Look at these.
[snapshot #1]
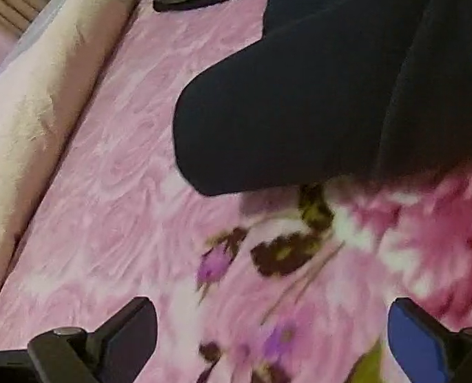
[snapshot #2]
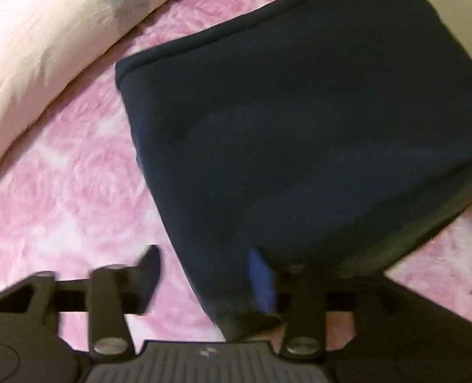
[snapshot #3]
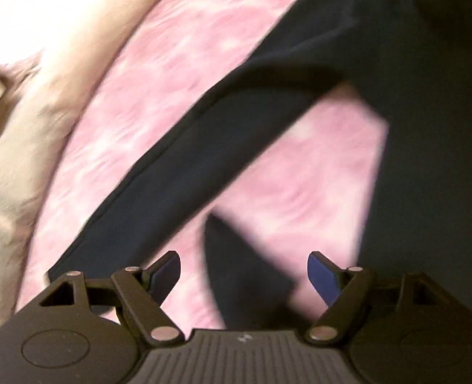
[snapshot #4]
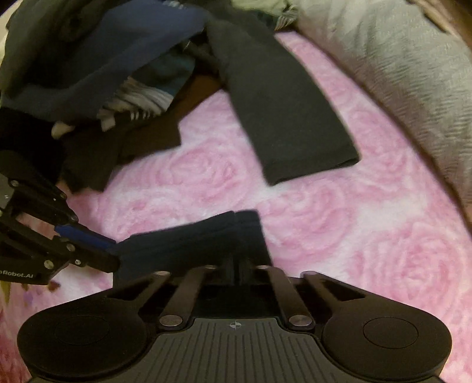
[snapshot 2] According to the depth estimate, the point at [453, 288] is 30.3 cm from the camera.
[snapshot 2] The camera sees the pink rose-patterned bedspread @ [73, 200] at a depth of 37.8 cm.
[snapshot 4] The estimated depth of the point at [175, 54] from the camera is 22.4 cm.
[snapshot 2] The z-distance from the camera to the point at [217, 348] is 6.6 cm.
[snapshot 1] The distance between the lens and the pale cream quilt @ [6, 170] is 78.6 cm.
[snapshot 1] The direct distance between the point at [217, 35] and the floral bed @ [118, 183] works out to 20.6 cm.
